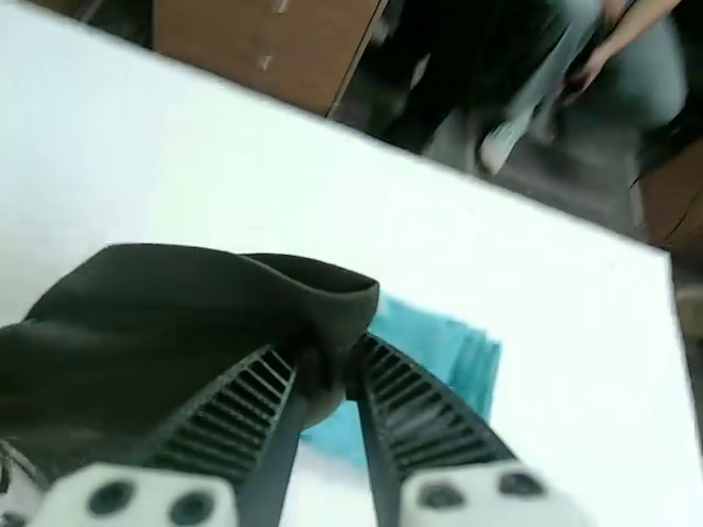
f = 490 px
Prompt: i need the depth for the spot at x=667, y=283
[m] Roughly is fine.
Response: Looks like 0.58 meters.

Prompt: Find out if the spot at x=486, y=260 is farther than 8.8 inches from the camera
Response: Yes.

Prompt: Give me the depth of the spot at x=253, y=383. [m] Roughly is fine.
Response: Depth: 0.11 meters.

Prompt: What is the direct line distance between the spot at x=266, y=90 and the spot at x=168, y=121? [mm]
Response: Looks like 940 millimeters.

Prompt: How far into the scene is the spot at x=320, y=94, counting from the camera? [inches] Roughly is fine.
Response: Looks like 51 inches.

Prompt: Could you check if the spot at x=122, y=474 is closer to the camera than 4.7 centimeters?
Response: No.

